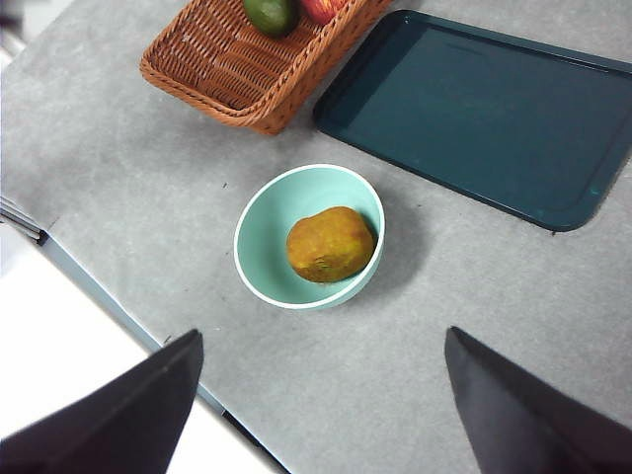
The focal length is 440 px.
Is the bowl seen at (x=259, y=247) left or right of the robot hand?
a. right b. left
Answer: b. left
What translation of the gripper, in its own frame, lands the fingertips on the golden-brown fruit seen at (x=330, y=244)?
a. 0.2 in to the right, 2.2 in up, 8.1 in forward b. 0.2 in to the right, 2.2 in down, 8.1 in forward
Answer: b. 0.2 in to the right, 2.2 in down, 8.1 in forward
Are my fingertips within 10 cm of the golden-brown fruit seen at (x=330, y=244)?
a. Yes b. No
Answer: b. No
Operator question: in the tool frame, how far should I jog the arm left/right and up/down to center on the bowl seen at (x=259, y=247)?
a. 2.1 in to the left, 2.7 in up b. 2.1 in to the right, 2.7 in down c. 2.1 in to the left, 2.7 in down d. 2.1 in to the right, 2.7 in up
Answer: c. 2.1 in to the left, 2.7 in down
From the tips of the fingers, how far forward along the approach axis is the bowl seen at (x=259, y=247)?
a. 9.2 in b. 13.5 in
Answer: a. 9.2 in
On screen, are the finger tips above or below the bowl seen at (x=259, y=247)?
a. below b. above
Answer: a. below
